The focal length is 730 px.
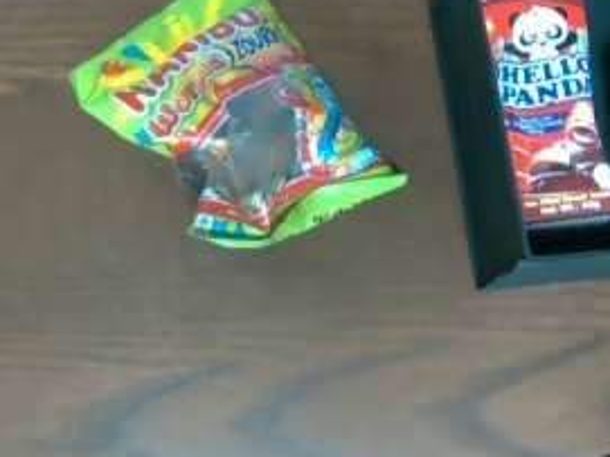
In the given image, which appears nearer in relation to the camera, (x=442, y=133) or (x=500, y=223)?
(x=500, y=223)

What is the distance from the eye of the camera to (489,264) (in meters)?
0.41

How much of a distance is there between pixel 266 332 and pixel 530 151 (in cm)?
17.5

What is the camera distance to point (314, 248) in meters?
0.44

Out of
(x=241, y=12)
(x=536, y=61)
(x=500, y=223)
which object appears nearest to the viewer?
(x=500, y=223)

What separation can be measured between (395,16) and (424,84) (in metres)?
0.05

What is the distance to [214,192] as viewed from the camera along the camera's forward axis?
1.329ft

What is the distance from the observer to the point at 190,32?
43.2 cm

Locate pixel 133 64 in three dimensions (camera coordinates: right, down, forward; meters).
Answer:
(-0.100, -0.095, 0.417)

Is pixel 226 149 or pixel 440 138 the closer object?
pixel 226 149

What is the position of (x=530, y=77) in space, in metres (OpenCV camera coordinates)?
(0.121, -0.082, 0.408)

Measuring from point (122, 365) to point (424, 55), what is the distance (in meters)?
0.27

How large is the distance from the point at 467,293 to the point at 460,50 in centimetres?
13.9

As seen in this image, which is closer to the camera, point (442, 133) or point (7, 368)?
point (7, 368)

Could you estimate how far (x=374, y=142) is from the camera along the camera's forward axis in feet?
1.49

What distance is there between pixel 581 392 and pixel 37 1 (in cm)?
41.4

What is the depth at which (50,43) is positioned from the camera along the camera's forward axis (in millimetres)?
464

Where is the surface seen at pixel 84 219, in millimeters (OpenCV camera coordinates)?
(-135, -6, 438)

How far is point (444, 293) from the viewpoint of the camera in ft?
1.42

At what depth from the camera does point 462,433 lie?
0.41 metres

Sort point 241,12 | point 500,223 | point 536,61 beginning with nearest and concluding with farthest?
point 500,223, point 536,61, point 241,12

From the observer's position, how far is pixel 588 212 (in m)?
0.39

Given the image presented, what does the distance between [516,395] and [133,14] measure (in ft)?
1.09
